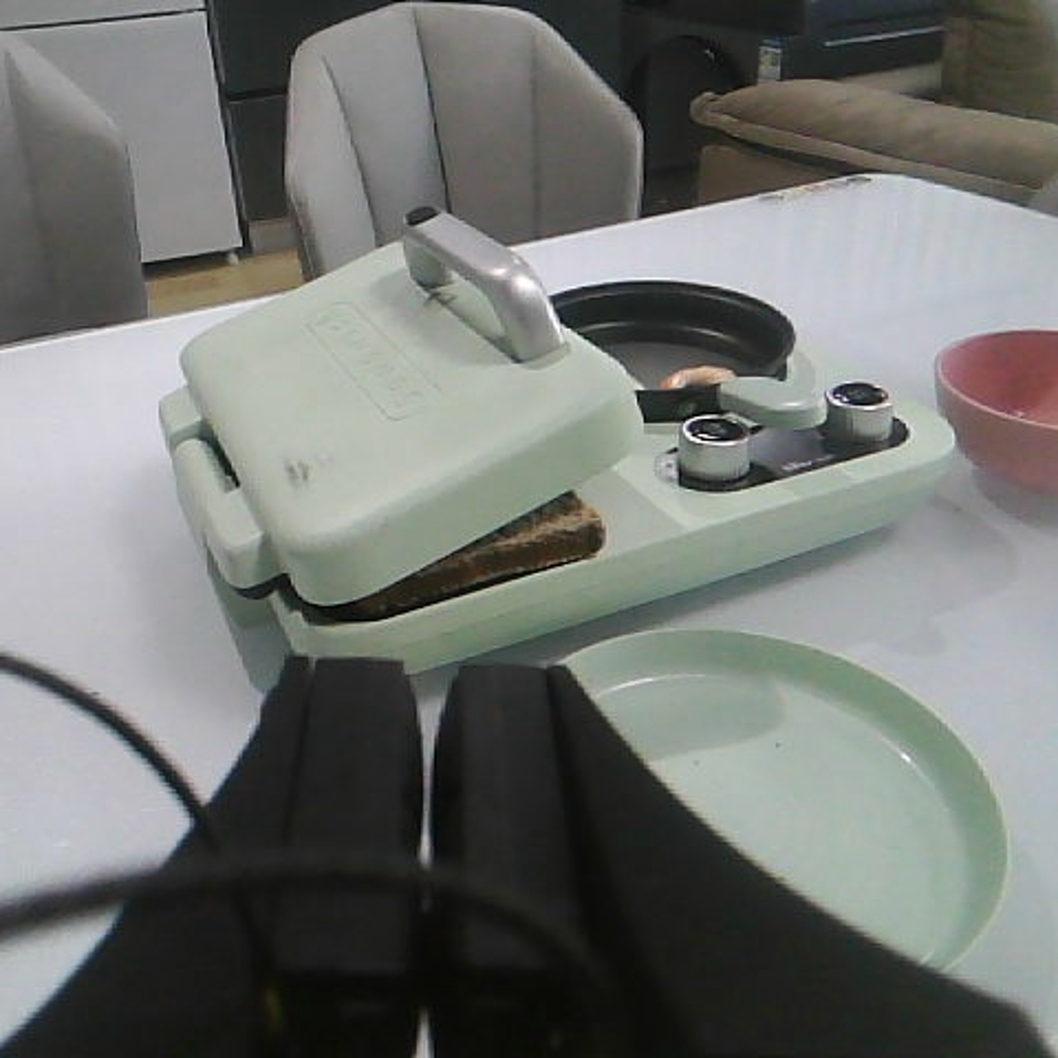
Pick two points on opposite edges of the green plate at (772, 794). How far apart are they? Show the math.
Physical size ≈ 16.9 cm
Edge pixels: (627, 635), (1001, 895)
Apparent size = √((1001 - 627)² + (895 - 635)²) = 455 px
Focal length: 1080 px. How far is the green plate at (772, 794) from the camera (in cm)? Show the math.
Depth = focal length · physical size / apparent size = 1080 · 16.9 / 455 = 40.1 cm
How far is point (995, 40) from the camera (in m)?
1.731
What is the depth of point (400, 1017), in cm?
7.4
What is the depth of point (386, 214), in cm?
142.1
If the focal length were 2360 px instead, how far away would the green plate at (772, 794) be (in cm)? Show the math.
Depth = focal length · physical size / apparent size = 2360 · 16.9 / 455 = 87.7 cm
